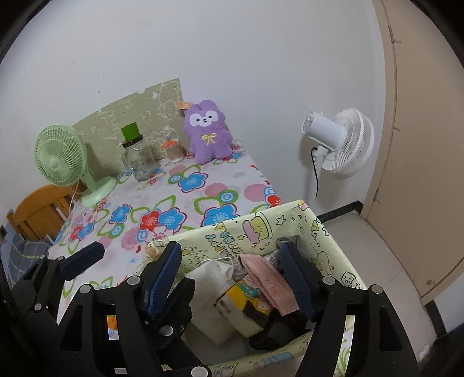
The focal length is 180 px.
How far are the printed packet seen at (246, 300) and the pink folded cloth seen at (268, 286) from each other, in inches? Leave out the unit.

1.3

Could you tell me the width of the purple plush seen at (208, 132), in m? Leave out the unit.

0.129

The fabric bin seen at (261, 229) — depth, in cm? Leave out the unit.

21.1

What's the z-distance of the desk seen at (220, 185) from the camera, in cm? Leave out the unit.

43.9

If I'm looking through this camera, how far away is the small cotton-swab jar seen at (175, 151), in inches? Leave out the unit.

22.7

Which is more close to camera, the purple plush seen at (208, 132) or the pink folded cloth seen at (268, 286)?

pink folded cloth

